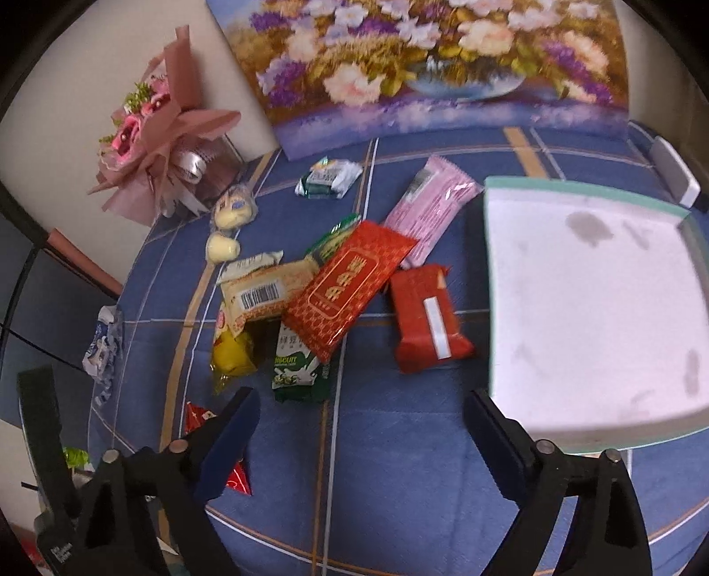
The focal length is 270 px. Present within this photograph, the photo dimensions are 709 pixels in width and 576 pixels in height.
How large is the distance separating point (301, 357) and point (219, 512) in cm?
18.7

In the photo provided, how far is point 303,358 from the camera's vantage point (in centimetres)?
20.3

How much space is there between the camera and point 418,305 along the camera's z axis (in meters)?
0.191

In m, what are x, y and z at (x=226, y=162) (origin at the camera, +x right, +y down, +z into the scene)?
(-0.251, -0.283, 0.415)

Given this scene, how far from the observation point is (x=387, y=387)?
198mm

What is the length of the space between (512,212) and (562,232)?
0.179ft

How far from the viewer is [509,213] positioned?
220 millimetres

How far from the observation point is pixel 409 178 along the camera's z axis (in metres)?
0.289

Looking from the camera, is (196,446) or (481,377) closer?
(196,446)

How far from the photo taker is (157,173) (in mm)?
286

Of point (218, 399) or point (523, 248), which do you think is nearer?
point (523, 248)

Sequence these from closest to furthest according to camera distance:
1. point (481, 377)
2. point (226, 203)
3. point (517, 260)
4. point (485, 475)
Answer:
point (485, 475) → point (481, 377) → point (517, 260) → point (226, 203)

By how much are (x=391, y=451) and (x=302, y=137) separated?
17.48 inches

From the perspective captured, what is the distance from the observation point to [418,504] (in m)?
0.151

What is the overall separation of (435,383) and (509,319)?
75 millimetres

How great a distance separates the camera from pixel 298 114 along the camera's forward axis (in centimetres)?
33.4

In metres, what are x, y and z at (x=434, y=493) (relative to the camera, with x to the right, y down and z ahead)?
(0.052, 0.125, 0.151)

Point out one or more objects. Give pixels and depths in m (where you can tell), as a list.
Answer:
- tray (590, 443)
- red bar (427, 319): 0.184 m
- barcoded cream pack (265, 293): 0.215 m
- red-gold pack (349, 285): 0.206 m
- green pack (299, 369): 0.199 m
